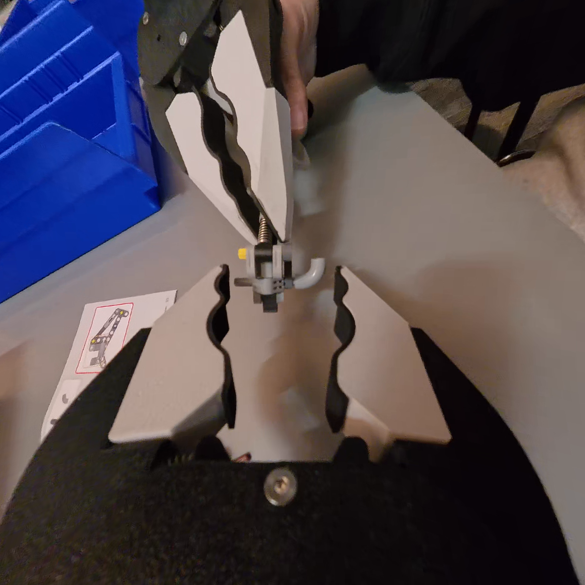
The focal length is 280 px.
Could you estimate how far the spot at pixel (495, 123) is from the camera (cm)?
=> 100.4
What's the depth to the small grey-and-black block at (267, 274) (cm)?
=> 12.8
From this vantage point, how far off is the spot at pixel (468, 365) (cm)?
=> 14.6
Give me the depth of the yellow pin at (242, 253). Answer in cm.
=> 12.9
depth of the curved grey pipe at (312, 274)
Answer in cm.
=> 13.5
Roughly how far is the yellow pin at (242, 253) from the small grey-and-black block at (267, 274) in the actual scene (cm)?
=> 1.6
